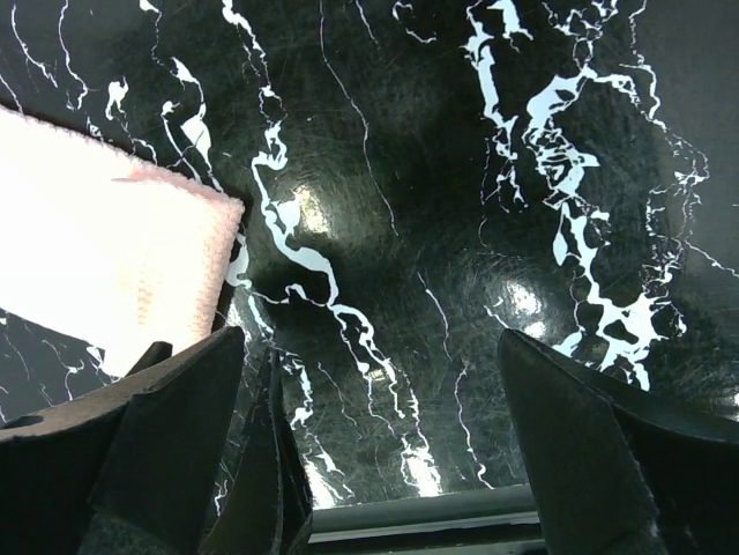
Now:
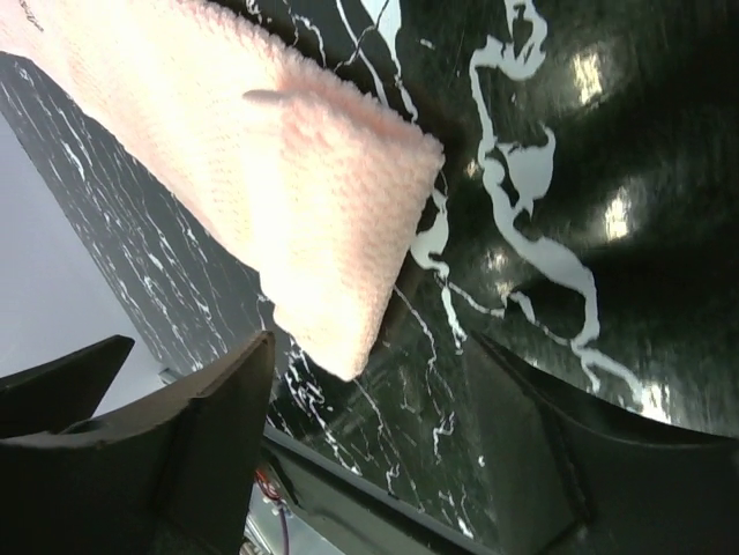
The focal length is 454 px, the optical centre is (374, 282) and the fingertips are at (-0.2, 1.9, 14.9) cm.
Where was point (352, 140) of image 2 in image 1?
[190, 200]
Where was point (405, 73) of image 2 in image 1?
[215, 169]
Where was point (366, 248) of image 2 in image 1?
[200, 269]
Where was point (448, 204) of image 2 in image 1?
[247, 240]
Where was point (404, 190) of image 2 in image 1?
[224, 226]
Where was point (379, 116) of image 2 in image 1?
[201, 189]
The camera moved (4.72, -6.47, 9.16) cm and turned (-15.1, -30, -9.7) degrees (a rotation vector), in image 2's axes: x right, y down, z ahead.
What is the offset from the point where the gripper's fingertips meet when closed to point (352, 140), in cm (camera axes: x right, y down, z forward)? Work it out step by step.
In image 1: (190, 200)
Lens distortion: small
Without the rotation = (190, 200) rotated by (15.1, 30, 9.7) degrees = (460, 63)
Shift in x = 460 - 352 = 108 px
Pixels from centre = 460 - 374 = 86 px
Depth = (focal length * move right - pixels from centre * move ahead) / shift = (454 * 4.72 - 86 * 9.16) / 108 = (2142.88 - 787.76) / 108 = 1355.12 / 108 = 12.5 cm
Right of the camera = (x - centre x) * depth / focal length = (352 - 374) * 12.5 / 454 = -0.6 cm
Down from the camera = (y - centre y) * depth / focal length = (140 - 282) * 12.5 / 454 = -3.9 cm
Offset = (right, down, depth) - fingertips = (-0.6, -3.9, 12.5) - (-0.2, 1.9, 14.9) = (-0.4, -5.8, -2.4) cm
Is that point where the fingertips would close? no
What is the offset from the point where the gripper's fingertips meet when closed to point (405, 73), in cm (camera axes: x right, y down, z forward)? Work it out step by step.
In image 1: (215, 169)
Lens distortion: small
Without the rotation = (215, 169) rotated by (15.1, 30, 9.7) degrees = (490, 27)
Shift in x = 490 - 405 = 85 px
Pixels from centre = 490 - 374 = 116 px
Depth = (focal length * move right - pixels from centre * move ahead) / shift = (454 * 4.72 - 116 * 9.16) / 85 = (2142.88 - 1062.56) / 85 = 1080.32 / 85 = 12.7 cm
Right of the camera = (x - centre x) * depth / focal length = (405 - 374) * 12.7 / 454 = 0.9 cm
Down from the camera = (y - centre y) * depth / focal length = (73 - 282) * 12.7 / 454 = -5.8 cm
Offset = (right, down, depth) - fingertips = (0.9, -5.8, 12.7) - (-0.2, 1.9, 14.9) = (1.1, -7.7, -2.2) cm
Is that point where the fingertips would close? no
